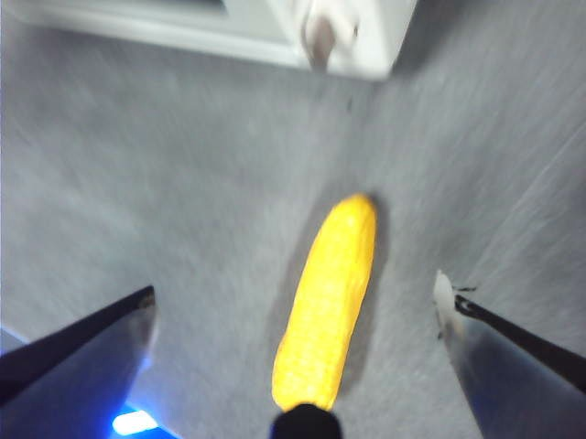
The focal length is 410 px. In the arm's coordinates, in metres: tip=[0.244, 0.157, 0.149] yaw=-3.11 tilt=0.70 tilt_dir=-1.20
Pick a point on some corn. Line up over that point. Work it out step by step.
Corn: at (330, 303)
Spot straight below the gripper: (351, 315)
Gap right in the image ≈ -0.011 m
Gap up in the image ≈ 0.006 m
Image right, in the arm's axes = (cos(yaw), sin(yaw)) = (cos(-3.11), sin(-3.11)) = (-1.000, -0.032)
Image up, in the arm's axes = (-sin(yaw), cos(yaw)) = (0.032, -1.000)
Move = gap right × image right + gap up × image up = -0.011 × (-1.000, -0.032) + 0.006 × (0.032, -1.000) = (0.011, -0.006) m
New position = tip + move = (0.244, 0.157) + (0.011, -0.006) = (0.255, 0.151) m
Length of the move = √(0.011² + (-0.006)²) = 0.013 m
Lined up before moving (within 0.02 m)? 0.013 < 0.02, so yes
